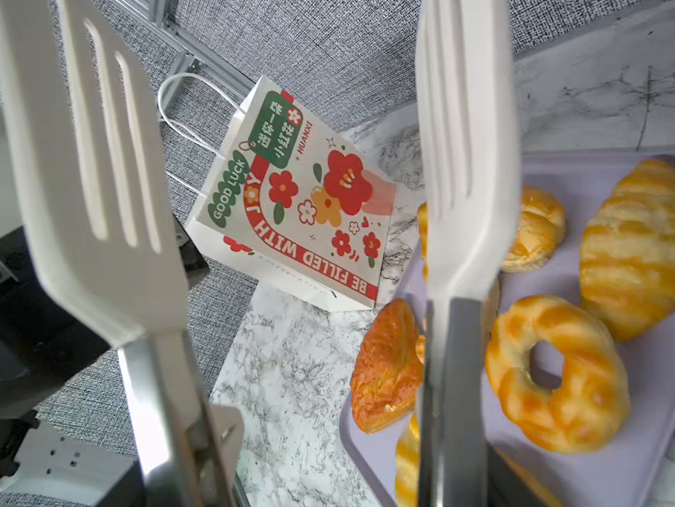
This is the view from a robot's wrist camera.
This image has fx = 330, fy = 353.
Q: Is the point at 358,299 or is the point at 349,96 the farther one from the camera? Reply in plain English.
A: The point at 349,96 lies farther out.
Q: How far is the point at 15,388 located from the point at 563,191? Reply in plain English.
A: About 419 mm.
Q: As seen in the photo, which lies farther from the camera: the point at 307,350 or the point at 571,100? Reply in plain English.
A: It's the point at 307,350.
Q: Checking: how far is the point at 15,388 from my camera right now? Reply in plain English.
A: It's 122 mm away.
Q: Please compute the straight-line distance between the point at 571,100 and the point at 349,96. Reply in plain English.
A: Just about 480 mm.
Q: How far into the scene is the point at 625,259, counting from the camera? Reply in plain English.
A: That's 242 mm.
